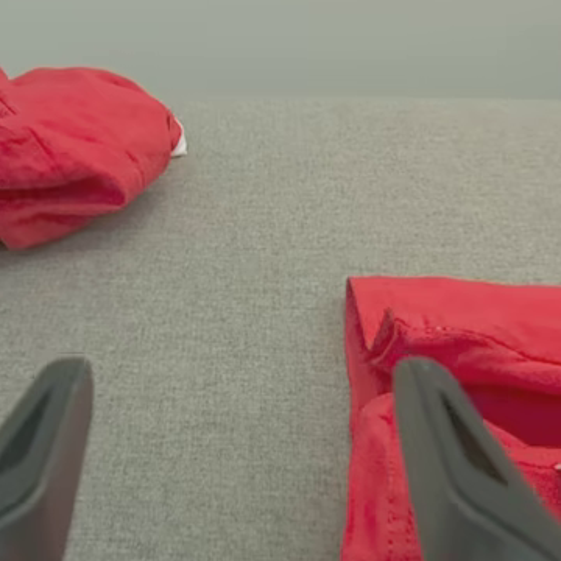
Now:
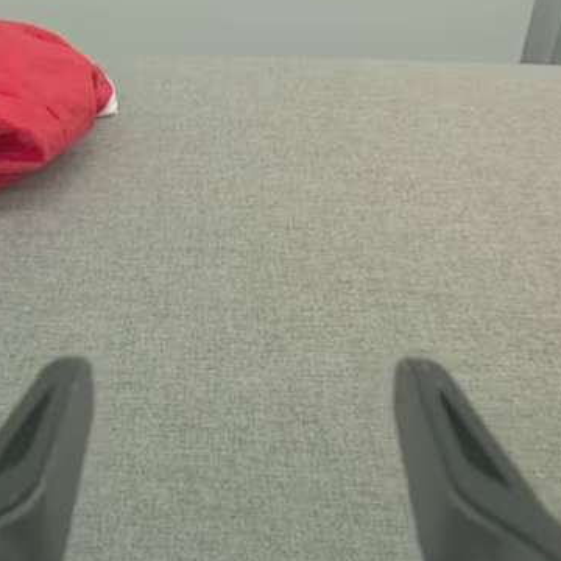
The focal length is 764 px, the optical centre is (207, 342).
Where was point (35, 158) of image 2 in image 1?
[115, 200]
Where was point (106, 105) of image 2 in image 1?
[176, 146]
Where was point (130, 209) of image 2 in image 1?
[205, 250]
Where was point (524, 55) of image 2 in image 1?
out of view
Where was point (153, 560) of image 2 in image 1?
out of view
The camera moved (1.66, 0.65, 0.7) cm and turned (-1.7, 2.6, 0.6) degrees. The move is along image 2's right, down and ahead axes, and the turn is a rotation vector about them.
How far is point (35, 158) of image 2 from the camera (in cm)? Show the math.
Match in image 1: (115, 200)
Lens distortion: small
Without the rotation = (115, 200) rotated by (1.7, -2.6, -0.6) degrees = (77, 177)
Parallax in x = 77 − 35 = 42 px
Pixels from centre = 77 − 207 = -130 px
Depth = (focal length × move right − pixels from centre × move ahead) ÷ parallax = (764 × 1.66 − (-130) × 0.7) ÷ 42 = (1268.24 − (-91)) ÷ 42 = 1359.24 ÷ 42 = 32.4 cm
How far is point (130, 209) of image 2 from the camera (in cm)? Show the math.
Match in image 1: (205, 250)
Lens distortion: small
Without the rotation = (205, 250) rotated by (1.7, -2.6, -0.6) degrees = (169, 227)
Parallax in x = 169 − 130 = 39 px
Pixels from centre = 169 − 207 = -38 px
Depth = (focal length × move right − pixels from centre × move ahead) ÷ parallax = (764 × 1.66 − (-38) × 0.7) ÷ 39 = (1268.24 − (-26.6)) ÷ 39 = 1294.84 ÷ 39 = 33.2 cm
